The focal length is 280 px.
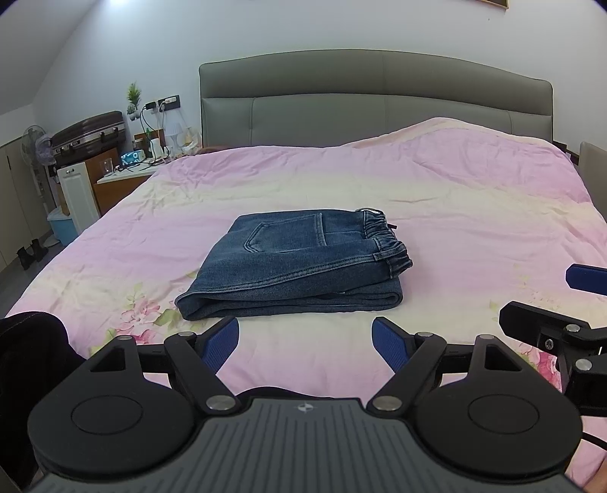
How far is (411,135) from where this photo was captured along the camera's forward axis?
3.308 feet

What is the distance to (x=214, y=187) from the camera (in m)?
0.76

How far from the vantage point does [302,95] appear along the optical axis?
1.15 metres

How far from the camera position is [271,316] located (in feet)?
1.19

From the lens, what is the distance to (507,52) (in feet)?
3.00

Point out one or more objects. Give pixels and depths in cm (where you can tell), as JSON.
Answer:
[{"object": "dark cloth", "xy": [30, 341]}, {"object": "nightstand", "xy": [125, 178], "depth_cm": 126.2}, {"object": "pink bedspread", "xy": [455, 212], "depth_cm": 59.1}, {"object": "grey padded headboard", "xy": [375, 102], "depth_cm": 109.2}, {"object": "suitcase", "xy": [89, 131], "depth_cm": 122.4}, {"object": "fan", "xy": [36, 140]}]

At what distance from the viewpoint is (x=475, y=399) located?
0.179ft

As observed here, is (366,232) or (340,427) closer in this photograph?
(340,427)

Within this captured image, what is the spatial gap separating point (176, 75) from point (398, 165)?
1405 millimetres

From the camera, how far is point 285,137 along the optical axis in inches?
46.79

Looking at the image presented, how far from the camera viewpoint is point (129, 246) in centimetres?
52.2

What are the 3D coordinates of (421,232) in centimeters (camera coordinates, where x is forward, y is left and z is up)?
(52.9, -23.1, 4.0)

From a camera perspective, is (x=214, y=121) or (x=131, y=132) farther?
(x=131, y=132)

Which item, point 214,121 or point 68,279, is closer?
point 68,279

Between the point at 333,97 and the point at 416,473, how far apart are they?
1320 mm

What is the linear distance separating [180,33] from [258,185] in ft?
4.36

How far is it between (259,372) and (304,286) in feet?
0.41

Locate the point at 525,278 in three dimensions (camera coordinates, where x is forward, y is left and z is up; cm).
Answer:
(39.1, -39.5, -4.7)
